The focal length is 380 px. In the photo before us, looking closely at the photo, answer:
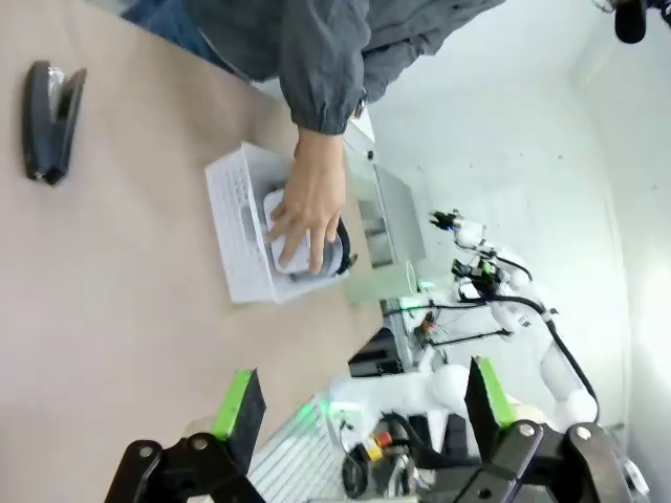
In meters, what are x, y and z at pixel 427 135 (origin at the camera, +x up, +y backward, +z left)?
(1.316, -3.461, -0.817)

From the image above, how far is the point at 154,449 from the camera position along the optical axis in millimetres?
86

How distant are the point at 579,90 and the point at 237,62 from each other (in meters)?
3.677

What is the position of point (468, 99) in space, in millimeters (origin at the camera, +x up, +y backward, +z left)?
(1677, -3299, -1218)

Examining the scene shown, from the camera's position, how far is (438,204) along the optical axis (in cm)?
349.5

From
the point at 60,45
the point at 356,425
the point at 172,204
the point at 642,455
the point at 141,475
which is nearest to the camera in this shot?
the point at 141,475

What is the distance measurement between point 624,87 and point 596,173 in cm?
92.9

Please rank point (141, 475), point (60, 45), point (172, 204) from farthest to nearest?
point (172, 204)
point (60, 45)
point (141, 475)

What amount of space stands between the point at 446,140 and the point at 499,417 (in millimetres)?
3676

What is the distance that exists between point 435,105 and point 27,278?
3757mm

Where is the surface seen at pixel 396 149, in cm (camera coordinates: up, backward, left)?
(120.1, -357.7, -52.9)

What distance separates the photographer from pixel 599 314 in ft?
9.838

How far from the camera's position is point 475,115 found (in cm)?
329.3

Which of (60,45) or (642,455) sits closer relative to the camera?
(60,45)

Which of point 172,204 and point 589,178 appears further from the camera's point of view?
point 589,178

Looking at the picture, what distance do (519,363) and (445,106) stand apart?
2.579 meters

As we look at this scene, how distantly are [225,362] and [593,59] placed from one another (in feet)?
12.064

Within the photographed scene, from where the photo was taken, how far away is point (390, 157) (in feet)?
11.835

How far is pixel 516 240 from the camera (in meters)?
3.262

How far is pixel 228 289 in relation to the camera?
0.498 m

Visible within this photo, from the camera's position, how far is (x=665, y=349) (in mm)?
2355

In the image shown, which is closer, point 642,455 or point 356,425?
point 356,425

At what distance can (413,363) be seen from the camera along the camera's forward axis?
208.2 centimetres
